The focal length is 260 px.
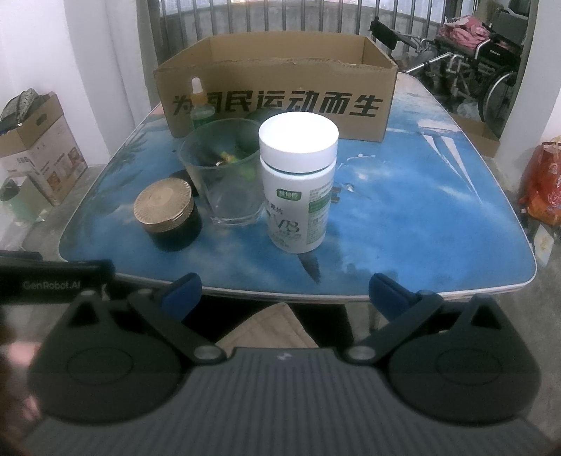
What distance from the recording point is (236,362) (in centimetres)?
5.3

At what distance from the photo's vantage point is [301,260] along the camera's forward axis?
0.235 m

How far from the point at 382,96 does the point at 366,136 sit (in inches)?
2.55

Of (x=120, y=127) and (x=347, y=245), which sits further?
(x=120, y=127)

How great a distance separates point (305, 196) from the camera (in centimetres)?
17.6

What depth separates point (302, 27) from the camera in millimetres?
1726

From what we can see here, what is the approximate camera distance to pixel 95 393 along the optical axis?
3.5cm

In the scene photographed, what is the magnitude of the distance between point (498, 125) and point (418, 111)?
1.271 metres

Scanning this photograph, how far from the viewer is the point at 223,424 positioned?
0.035 meters

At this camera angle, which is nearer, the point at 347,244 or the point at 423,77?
the point at 347,244

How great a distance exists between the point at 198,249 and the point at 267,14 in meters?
2.261

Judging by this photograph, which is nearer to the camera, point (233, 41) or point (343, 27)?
point (233, 41)

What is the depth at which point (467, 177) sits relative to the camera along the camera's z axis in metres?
0.306

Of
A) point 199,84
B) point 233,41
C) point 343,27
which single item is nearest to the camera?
point 199,84

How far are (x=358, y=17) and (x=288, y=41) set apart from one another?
1759 millimetres

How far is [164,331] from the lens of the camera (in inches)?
2.48

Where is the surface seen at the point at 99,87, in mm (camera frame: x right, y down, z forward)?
(-881, -633, 899)

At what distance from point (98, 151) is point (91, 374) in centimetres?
145.7

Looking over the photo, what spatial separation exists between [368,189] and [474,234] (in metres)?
0.145

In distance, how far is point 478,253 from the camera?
23.6cm

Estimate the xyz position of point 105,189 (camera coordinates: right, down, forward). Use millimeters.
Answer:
(-256, -44, 310)

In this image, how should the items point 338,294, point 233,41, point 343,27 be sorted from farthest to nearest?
point 343,27
point 233,41
point 338,294

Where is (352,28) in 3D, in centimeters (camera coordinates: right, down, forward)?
(54.2, -152.9, 164.4)
